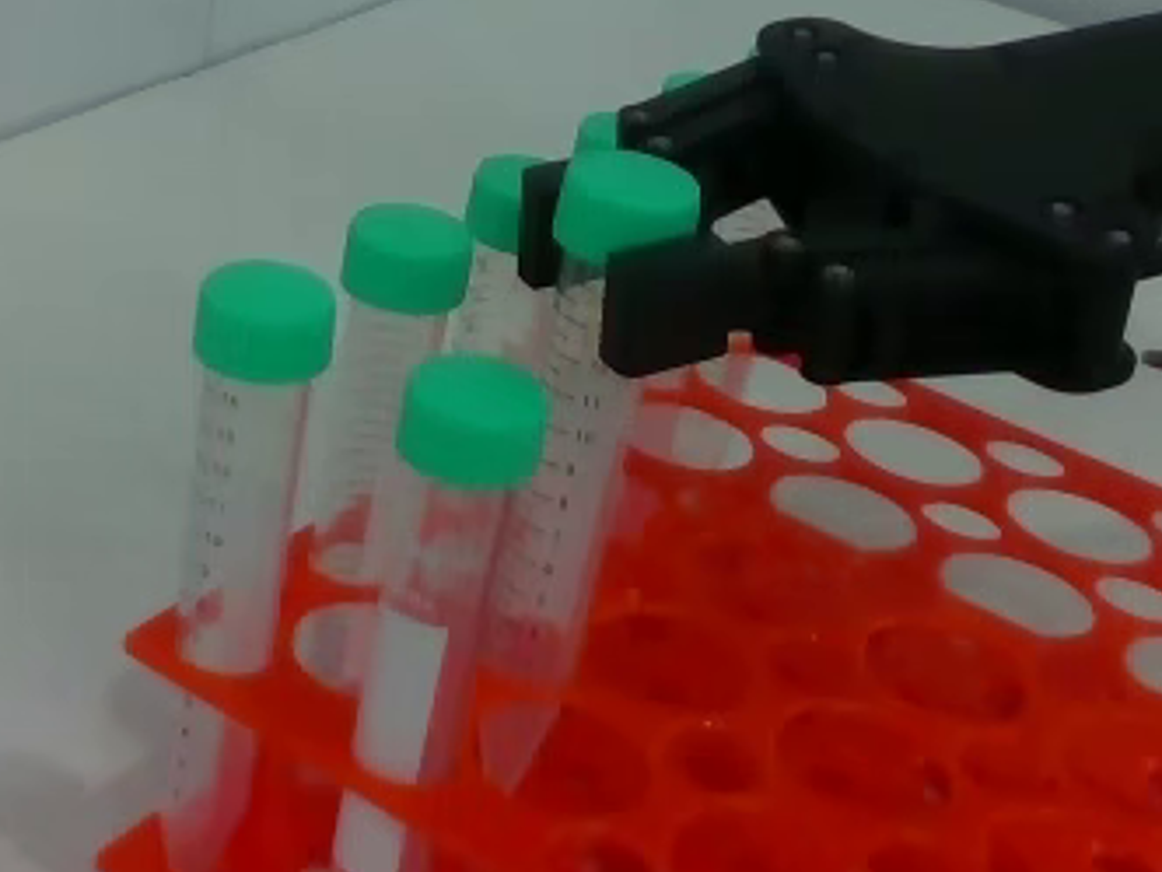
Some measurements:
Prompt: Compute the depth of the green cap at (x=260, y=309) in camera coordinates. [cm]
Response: The camera is 30.3 cm from the green cap at (x=260, y=309).

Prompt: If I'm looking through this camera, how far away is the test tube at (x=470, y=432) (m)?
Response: 0.288 m or so.

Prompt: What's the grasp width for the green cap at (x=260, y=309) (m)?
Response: Best guess: 0.019 m.

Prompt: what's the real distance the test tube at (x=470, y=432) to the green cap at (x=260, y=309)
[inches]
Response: The distance is about 1.5 in.

